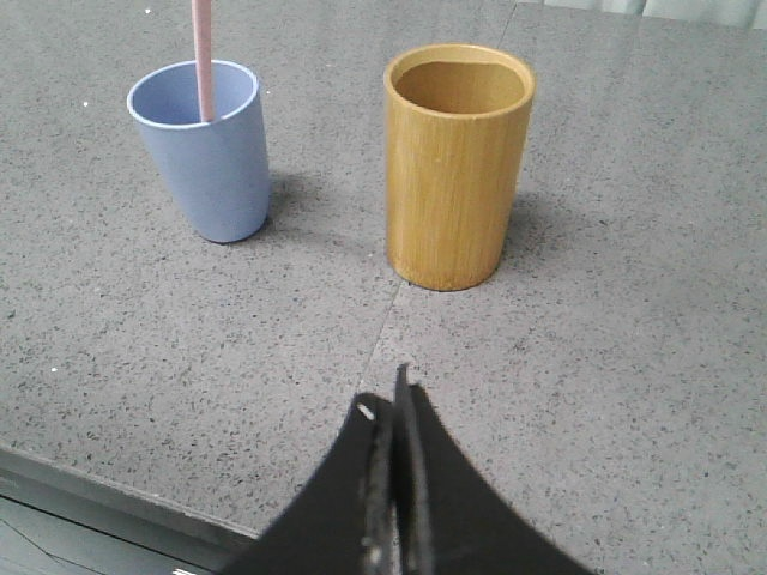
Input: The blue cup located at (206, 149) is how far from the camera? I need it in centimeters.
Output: 35.1 centimeters.
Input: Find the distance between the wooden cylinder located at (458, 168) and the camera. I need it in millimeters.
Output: 318 millimeters.
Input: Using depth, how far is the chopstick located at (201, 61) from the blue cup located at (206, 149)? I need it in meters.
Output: 0.063 meters.
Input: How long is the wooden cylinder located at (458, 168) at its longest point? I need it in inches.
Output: 5.9 inches.
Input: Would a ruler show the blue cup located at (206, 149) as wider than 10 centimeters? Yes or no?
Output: No.
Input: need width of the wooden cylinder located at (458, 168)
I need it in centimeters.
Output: 7.7 centimeters.
